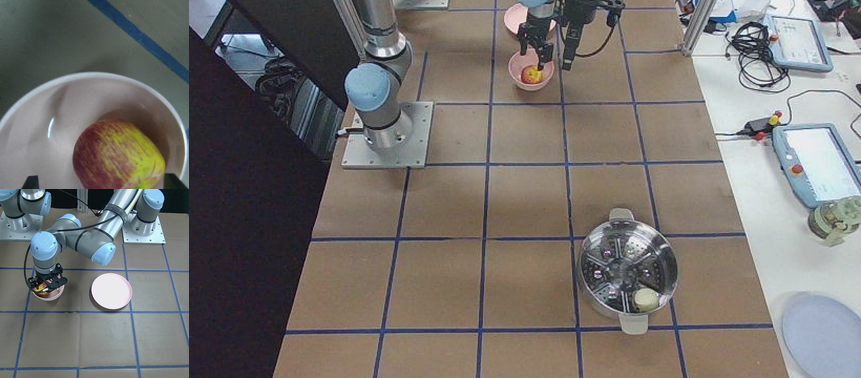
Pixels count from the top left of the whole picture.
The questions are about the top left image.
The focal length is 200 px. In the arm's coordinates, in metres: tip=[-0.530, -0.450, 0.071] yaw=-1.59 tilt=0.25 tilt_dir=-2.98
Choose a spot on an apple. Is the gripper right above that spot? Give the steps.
Apple: at (117, 162)
Spot straight below the gripper: (99, 179)
Error right in the image ≈ 0.014 m
Error up in the image ≈ 0.016 m
Image right, in the arm's axes = (cos(yaw), sin(yaw)) = (cos(-1.59), sin(-1.59)) = (-0.019, -1.000)
Image up, in the arm's axes = (-sin(yaw), cos(yaw)) = (1.000, -0.019)
Move = error right × image right + error up × image up = 0.014 × (-0.019, -1.000) + 0.016 × (1.000, -0.019) = (0.016, -0.014) m
Target = tip + move = (-0.530, -0.450) + (0.016, -0.014) = (-0.514, -0.464) m
Length of the move = √(0.016² + (-0.014)²) = 0.021 m
Lined up (within 0.02 m)? 0.021 ≥ 0.02, so no
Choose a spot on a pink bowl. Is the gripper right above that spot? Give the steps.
Pink bowl: at (29, 145)
Spot straight below the gripper: (99, 179)
Error right in the image ≈ -0.063 m
Error up in the image ≈ 0.005 m
Image right, in the arm's axes = (cos(yaw), sin(yaw)) = (cos(-1.59), sin(-1.59)) = (-0.019, -1.000)
Image up, in the arm's axes = (-sin(yaw), cos(yaw)) = (1.000, -0.019)
Move = error right × image right + error up × image up = -0.063 × (-0.019, -1.000) + 0.005 × (1.000, -0.019) = (0.006, 0.063) m
Target = tip + move = (-0.530, -0.450) + (0.006, 0.063) = (-0.524, -0.387) m
Length of the move = √(0.006² + 0.063²) = 0.063 m
Lined up (within 0.02 m)? 0.063 ≥ 0.02, so no
